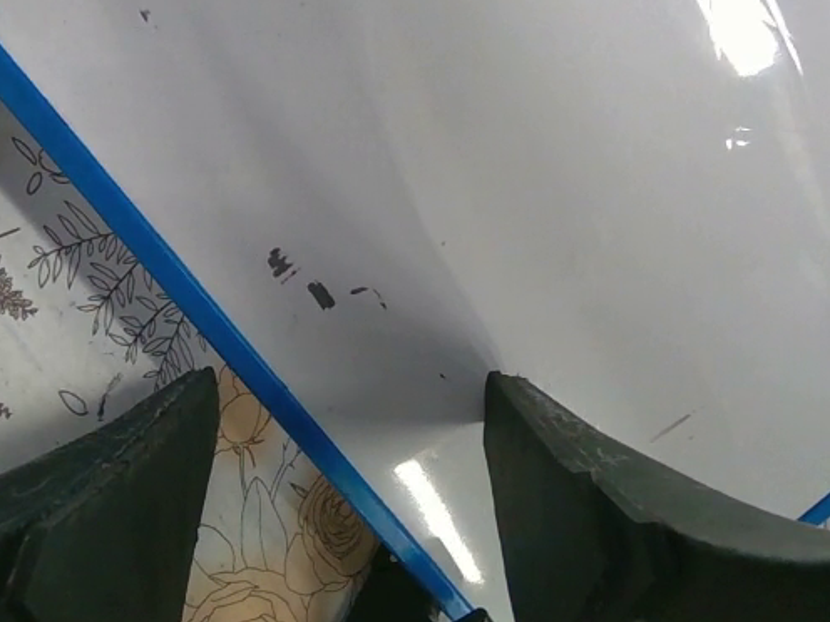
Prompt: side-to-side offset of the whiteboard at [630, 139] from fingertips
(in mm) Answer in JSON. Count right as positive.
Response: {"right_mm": 60}

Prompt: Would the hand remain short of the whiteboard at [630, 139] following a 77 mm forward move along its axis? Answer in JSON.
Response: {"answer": false}

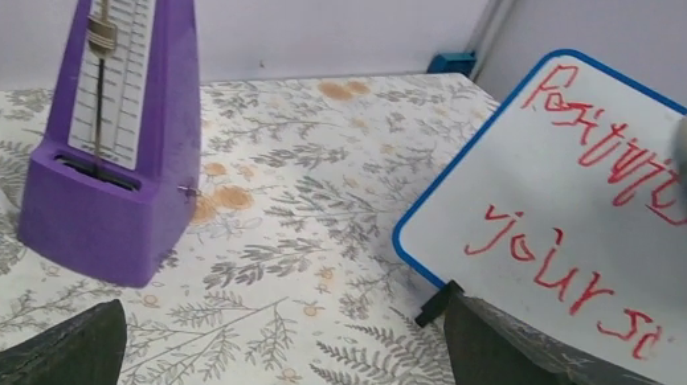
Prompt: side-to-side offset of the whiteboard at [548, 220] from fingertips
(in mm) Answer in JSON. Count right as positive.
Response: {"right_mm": 186}

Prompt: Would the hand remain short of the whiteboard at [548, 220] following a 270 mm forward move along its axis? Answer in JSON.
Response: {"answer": false}

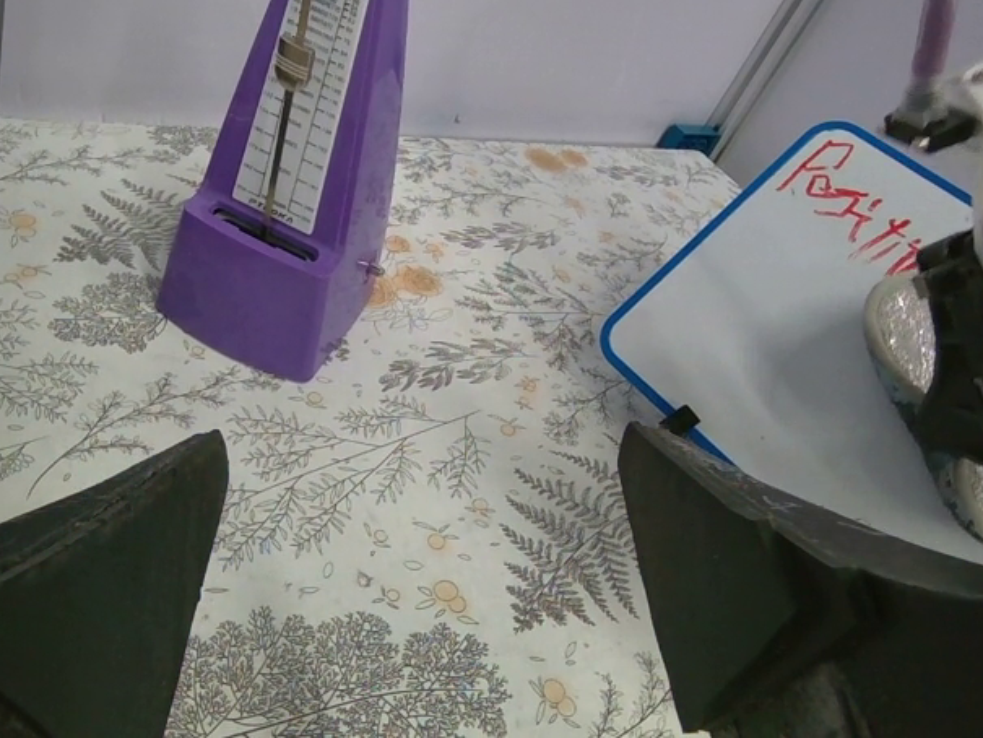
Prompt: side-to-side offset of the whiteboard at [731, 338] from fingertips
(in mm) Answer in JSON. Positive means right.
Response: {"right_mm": 179}

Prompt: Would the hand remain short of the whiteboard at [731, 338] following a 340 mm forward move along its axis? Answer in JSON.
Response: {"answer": false}

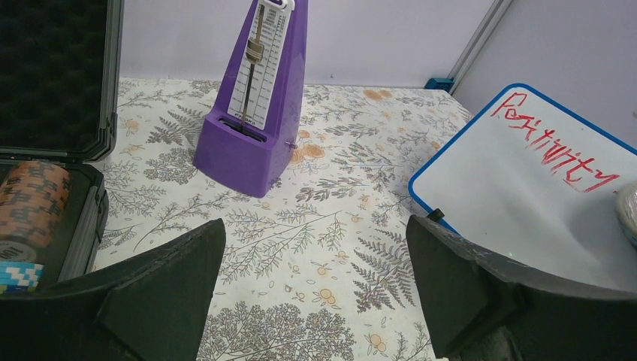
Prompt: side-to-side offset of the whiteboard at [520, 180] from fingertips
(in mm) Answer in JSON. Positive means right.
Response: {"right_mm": 245}

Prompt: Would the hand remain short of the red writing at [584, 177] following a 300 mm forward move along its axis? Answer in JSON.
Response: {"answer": false}

